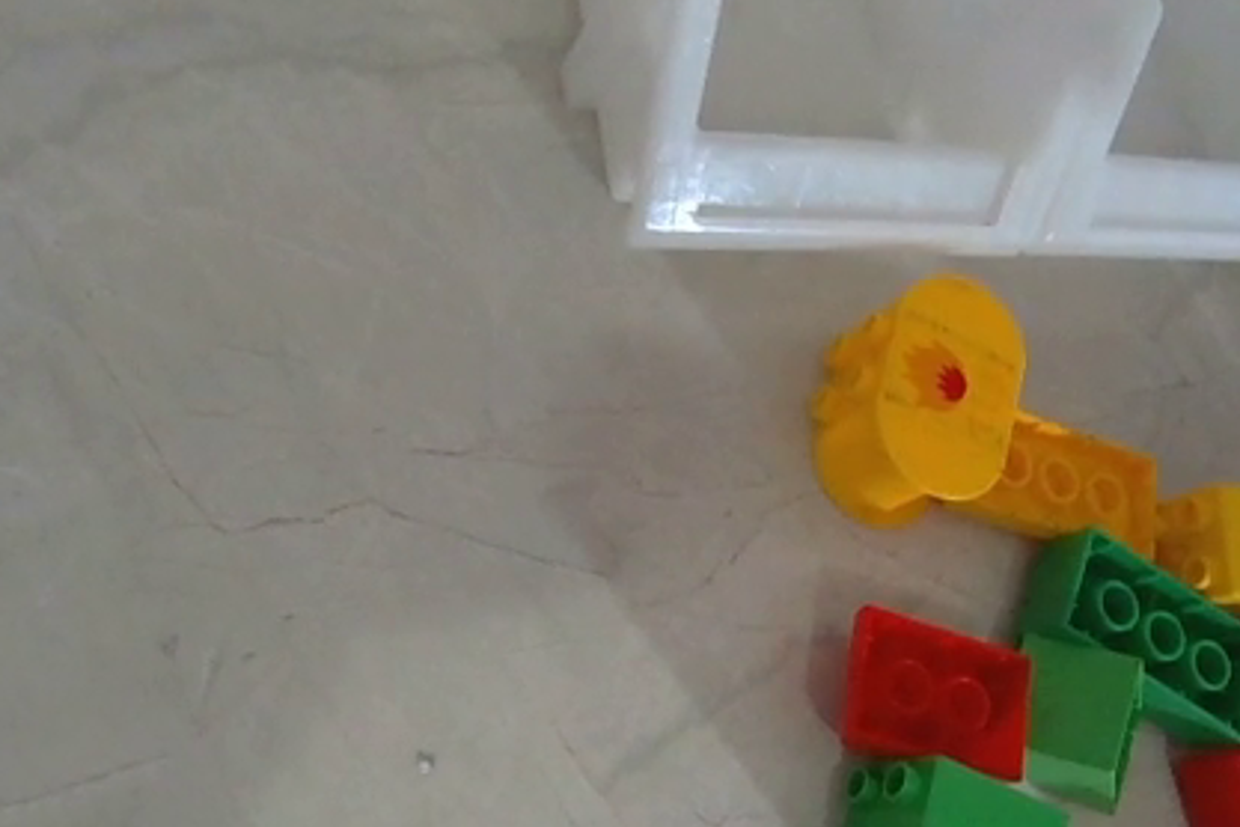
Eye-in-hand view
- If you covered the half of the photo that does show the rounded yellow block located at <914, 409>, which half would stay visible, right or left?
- left
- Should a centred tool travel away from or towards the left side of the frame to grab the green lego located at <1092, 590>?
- away from
